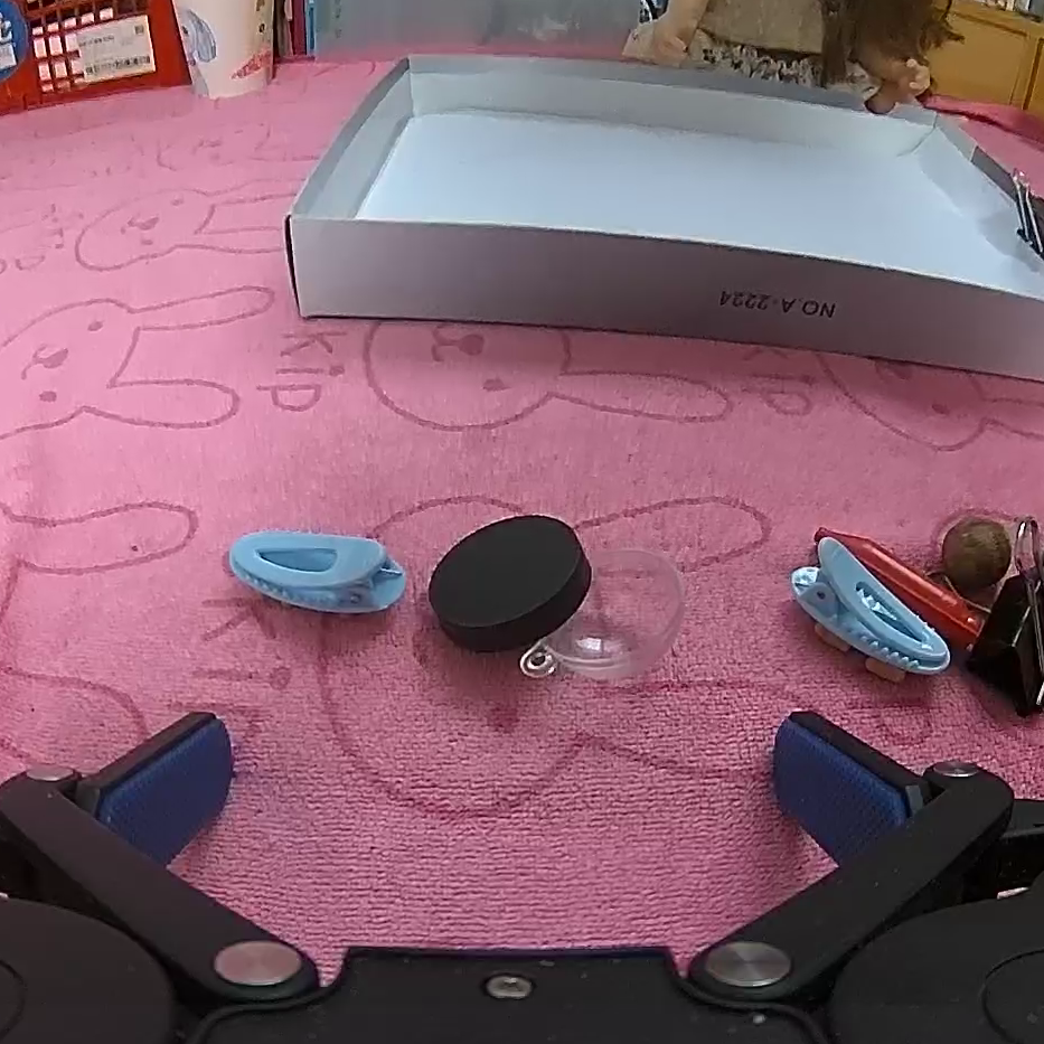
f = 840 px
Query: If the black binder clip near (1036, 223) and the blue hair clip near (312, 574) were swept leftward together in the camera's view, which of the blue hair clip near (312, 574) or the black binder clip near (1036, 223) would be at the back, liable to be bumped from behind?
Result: the black binder clip
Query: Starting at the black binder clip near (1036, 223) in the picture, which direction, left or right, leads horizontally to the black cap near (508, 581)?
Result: left
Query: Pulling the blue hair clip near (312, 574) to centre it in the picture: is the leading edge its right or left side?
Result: right
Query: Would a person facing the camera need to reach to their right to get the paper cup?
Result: yes
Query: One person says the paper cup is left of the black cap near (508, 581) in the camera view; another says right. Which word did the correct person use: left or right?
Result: left
